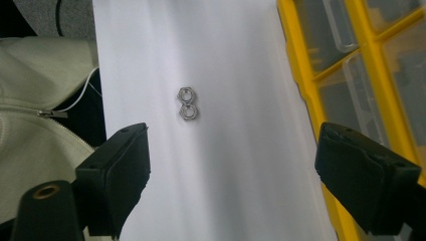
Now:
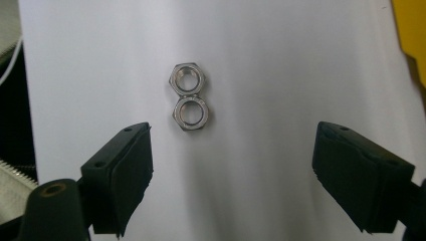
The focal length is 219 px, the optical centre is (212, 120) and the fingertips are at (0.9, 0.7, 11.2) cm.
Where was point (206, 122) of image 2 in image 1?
[196, 115]
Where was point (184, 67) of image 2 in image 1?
[185, 89]
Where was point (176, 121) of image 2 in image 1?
[180, 115]
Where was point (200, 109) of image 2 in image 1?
[192, 109]
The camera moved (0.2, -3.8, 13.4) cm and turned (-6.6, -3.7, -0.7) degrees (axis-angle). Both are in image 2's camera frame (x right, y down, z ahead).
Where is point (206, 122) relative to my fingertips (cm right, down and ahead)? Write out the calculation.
Same point in image 1: (196, 115)
Lens distortion: small
Without the rotation = (196, 115) rotated by (6.6, 3.7, 0.7) degrees = (210, 90)
Shift in y = 90 - 122 = -32 px
Pixels from centre = 90 - 120 = -30 px
Depth = (focal length * move down - pixels from centre * move ahead) / shift = (219 * (-3.8) - (-30) * 13.4) / (-32) = (-832.2 - (-402)) / (-32) = -430.2 / (-32) = 13.4 cm
Right of the camera = (x - centre x) * depth / focal length = (206 - 212) * 13.4 / 219 = -0.4 cm
Down from the camera = (y - centre y) * depth / focal length = (122 - 120) * 13.4 / 219 = 0.1 cm
From the fingertips = (right, down, depth) - fingertips = (-0.4, 0.1, 13.4) - (0.9, 0.7, 11.2) = (-1.3, -0.6, 2.2) cm
Between the fingers? no
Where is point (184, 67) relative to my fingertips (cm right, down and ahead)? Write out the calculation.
Same point in image 1: (185, 89)
Lens distortion: small
Without the rotation = (185, 89) rotated by (6.6, 3.7, 0.7) degrees = (199, 63)
Shift in x = 199 - 184 = 15 px
Pixels from centre = 199 - 212 = -13 px
Depth = (focal length * move right - pixels from centre * move ahead) / shift = (219 * 0.2 - (-13) * 13.4) / 15 = (43.8 - (-174.2)) / 15 = 218 / 15 = 14.5 cm
Right of the camera = (x - centre x) * depth / focal length = (184 - 212) * 14.5 / 219 = -1.9 cm
Down from the camera = (y - centre y) * depth / focal length = (67 - 120) * 14.5 / 219 = -3.5 cm
From the fingertips = (right, down, depth) - fingertips = (-1.9, -3.5, 14.5) - (0.9, 0.7, 11.2) = (-2.8, -4.2, 3.3) cm
Between the fingers? no
